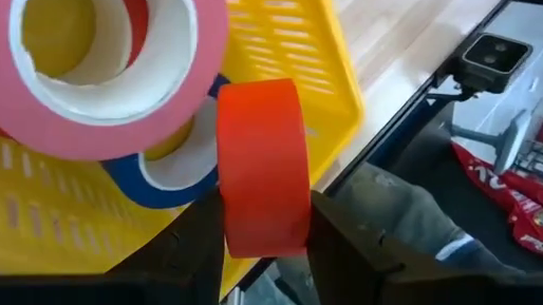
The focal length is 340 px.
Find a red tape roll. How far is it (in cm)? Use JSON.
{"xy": [264, 180], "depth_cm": 9.3}
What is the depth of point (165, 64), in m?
0.095
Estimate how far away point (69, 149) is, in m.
0.086
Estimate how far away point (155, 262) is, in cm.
6.2
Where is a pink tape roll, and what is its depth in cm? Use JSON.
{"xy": [88, 118], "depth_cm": 8.6}
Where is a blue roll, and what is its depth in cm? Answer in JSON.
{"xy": [163, 183], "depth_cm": 15.9}
